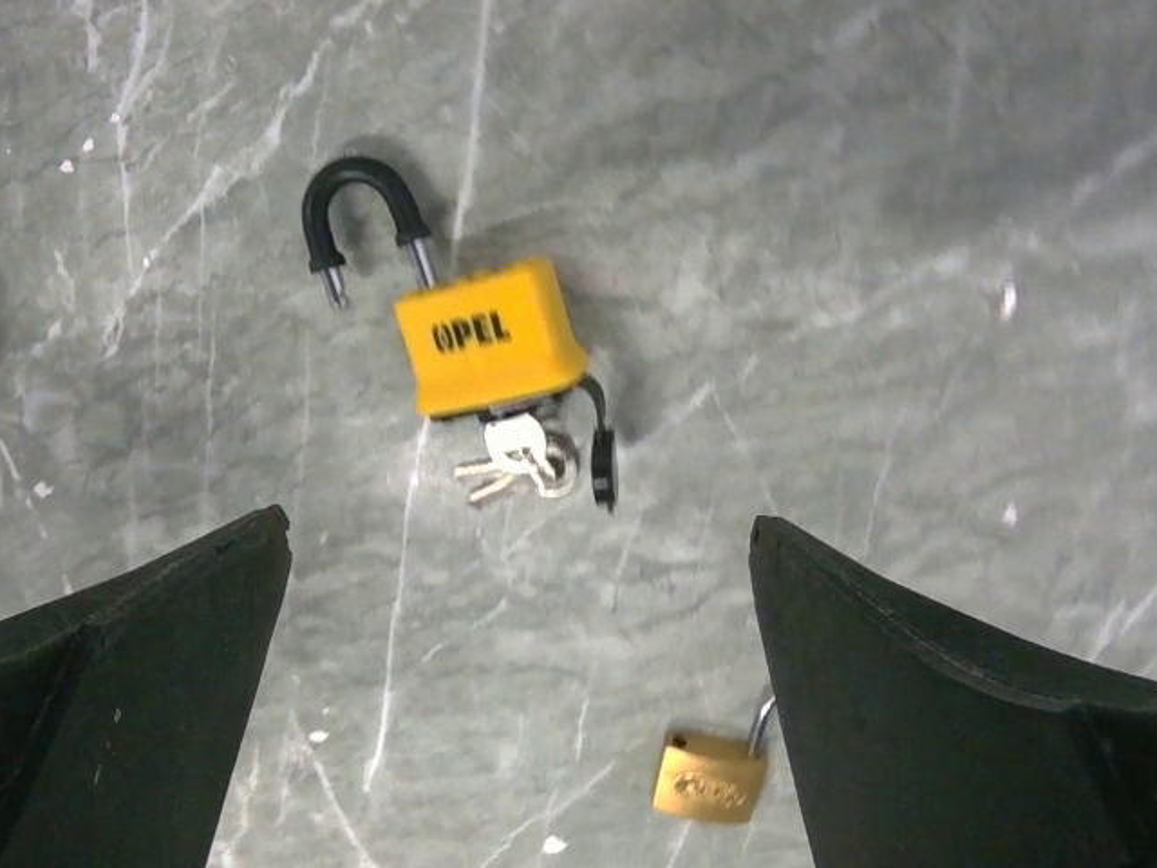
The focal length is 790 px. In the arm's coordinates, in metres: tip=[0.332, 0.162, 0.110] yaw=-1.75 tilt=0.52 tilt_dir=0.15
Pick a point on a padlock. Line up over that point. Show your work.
Padlock: at (709, 785)
Where the gripper would land: (582, 383)
Offset right in the picture ≈ 0.048 m
Offset up in the picture ≈ -0.152 m
Picture right, in the arm's axes = (cos(yaw), sin(yaw)) = (cos(-1.75), sin(-1.75)) = (-0.178, -0.984)
Picture up, in the arm's axes = (-sin(yaw), cos(yaw)) = (0.984, -0.178)
Move = offset right * picture right + offset up * picture up = 0.048 * (-0.178, -0.984) + (-0.152) * (0.984, -0.178) = (-0.158, -0.020) m
Goal = tip + move = (0.332, 0.162) + (-0.158, -0.020) = (0.174, 0.142) m
Distance to move = sqrt((-0.158)^2 + (-0.020)^2) = 0.159 m
Lined up already (within 0.02 m)? 0.159 >= 0.02, so no
